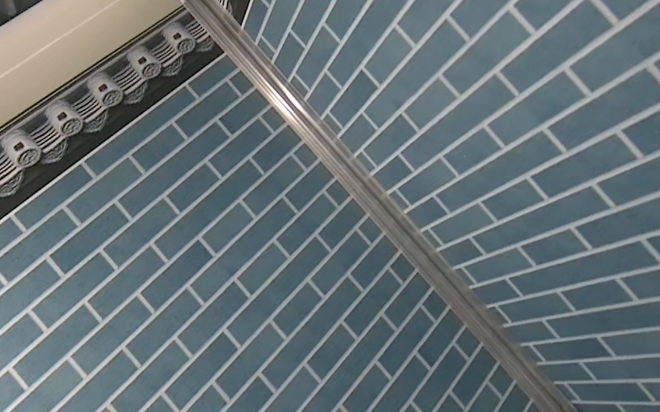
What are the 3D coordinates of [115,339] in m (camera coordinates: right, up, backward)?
(-0.309, -0.180, -0.683)

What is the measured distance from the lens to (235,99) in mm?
871

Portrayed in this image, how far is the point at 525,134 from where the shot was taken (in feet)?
2.20

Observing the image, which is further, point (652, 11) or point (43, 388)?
point (43, 388)

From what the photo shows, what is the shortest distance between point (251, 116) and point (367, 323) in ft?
1.24

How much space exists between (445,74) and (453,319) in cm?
41.8

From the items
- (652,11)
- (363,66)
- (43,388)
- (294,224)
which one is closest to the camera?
(652,11)

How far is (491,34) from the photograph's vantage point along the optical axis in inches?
24.51

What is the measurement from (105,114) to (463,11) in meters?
0.52

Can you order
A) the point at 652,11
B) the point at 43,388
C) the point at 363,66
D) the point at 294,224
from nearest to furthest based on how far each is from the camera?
the point at 652,11 < the point at 43,388 < the point at 363,66 < the point at 294,224

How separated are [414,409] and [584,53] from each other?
539 millimetres

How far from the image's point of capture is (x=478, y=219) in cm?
81.3

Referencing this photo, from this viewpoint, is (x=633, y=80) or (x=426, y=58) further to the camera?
(x=426, y=58)

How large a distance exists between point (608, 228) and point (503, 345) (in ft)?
1.04

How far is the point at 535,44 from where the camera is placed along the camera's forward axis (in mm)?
599

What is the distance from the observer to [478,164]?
2.449ft

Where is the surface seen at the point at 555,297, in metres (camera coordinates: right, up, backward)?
(0.317, -0.128, -0.813)

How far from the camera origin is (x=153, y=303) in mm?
719

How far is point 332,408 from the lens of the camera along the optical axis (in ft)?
2.60

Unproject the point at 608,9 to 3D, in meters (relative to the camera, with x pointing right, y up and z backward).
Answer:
(0.248, 0.167, -0.538)

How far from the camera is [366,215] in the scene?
915mm

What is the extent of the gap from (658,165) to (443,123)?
0.788 feet

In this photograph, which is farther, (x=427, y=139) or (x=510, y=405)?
(x=510, y=405)
